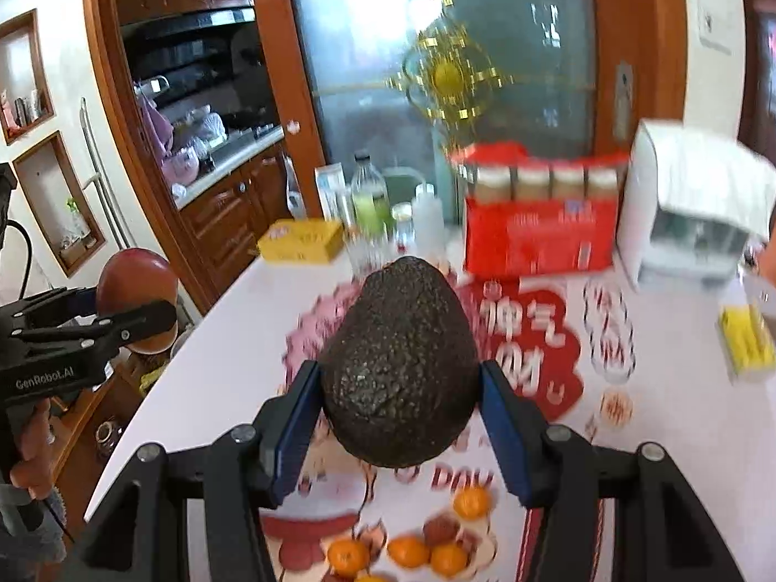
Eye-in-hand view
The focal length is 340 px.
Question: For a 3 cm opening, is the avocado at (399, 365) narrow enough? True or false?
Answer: false

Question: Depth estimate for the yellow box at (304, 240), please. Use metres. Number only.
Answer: 0.701

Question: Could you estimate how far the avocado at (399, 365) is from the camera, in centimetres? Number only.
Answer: 10.2

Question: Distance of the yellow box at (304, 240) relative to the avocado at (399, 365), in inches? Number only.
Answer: 25.3

